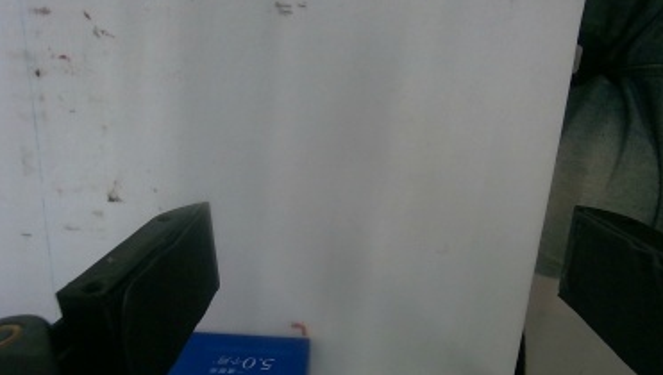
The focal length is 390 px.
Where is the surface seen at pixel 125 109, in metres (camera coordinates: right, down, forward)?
(-0.113, -0.043, 0.219)

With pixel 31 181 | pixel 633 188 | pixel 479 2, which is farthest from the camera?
pixel 633 188

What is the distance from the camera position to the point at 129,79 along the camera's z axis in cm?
21.6

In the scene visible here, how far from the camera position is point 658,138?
0.318 meters

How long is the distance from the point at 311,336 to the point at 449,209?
0.387ft

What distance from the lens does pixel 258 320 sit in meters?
0.245

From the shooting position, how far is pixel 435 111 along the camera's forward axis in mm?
217

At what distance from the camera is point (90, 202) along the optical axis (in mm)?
230

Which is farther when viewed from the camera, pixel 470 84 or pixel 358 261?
pixel 358 261

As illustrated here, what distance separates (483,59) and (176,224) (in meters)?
0.191

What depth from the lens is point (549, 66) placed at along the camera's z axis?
0.696ft

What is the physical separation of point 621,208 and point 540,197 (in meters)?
0.155

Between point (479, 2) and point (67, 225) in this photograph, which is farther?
point (67, 225)

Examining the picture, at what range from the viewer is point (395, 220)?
0.756 ft

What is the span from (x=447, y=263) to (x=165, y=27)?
0.209 meters

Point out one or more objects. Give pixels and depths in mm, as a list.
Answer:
- carton (238,368): 214 mm

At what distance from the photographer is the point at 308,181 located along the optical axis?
0.743 feet

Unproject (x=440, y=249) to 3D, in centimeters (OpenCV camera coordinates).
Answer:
(6.7, 3.8, 23.4)
